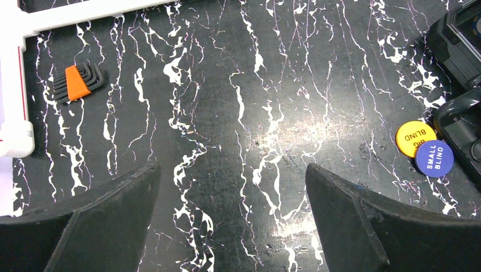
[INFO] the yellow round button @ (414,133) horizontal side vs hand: right
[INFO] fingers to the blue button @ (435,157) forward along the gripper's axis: 0.097 metres
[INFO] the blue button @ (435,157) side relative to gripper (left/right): right
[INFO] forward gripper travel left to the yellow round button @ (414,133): 0.126 metres
